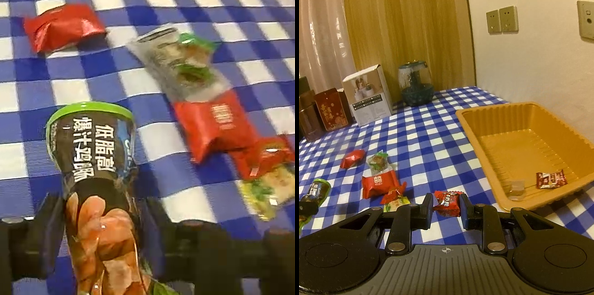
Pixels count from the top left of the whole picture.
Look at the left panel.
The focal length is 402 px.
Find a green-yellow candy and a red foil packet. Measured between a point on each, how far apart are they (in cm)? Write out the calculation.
Green-yellow candy: at (273, 192), depth ≈ 24.5 cm
Red foil packet: at (63, 26), depth ≈ 32.3 cm
Gap in the image plane ≈ 19.0 cm
Depth gap = 32.3 − 24.5 = 7.8 cm
Total distance = √(gap in the image plane² + depth gap²) = √(19.0² + 7.8²) = 20.5 cm
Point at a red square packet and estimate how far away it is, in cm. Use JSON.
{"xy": [214, 124], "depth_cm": 26.1}
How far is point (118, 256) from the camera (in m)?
0.130
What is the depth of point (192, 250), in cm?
9.7
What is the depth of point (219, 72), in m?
0.333
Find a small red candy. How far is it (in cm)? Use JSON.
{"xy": [265, 155], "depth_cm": 25.3}
